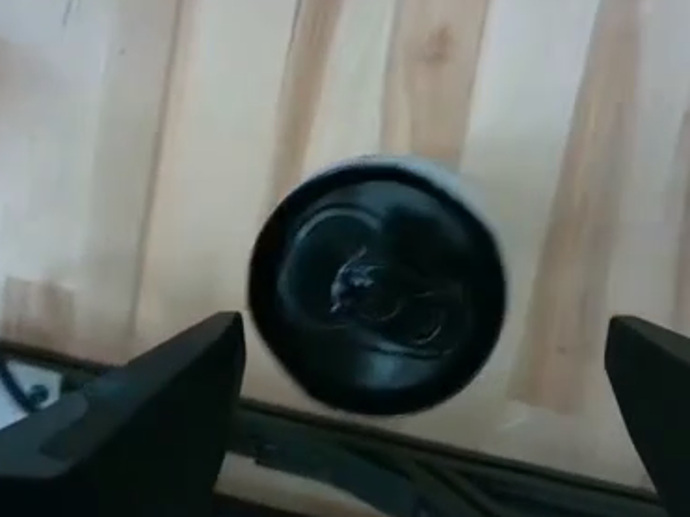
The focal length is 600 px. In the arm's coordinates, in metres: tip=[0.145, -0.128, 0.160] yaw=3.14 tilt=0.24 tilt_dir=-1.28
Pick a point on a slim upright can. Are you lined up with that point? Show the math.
Slim upright can: at (376, 283)
Where the gripper would land: (427, 330)
Error right in the picture ≈ -0.009 m
Error up in the picture ≈ 0.009 m
Picture right, in the arm's axes = (cos(yaw), sin(yaw)) = (cos(3.14), sin(3.14)) = (-1.000, 0.002)
Picture up, in the arm's axes = (-sin(yaw), cos(yaw)) = (-0.002, -1.000)
Move = error right × picture right + error up × picture up = -0.009 × (-1.000, 0.002) + 0.009 × (-0.002, -1.000) = (0.009, -0.009) m
Goal = tip + move = (0.145, -0.128) + (0.009, -0.009) = (0.154, -0.137) m
Distance to move = √(0.009² + (-0.009)²) = 0.013 m
Lined up (within 0.02 m)? 0.013 < 0.02, so yes
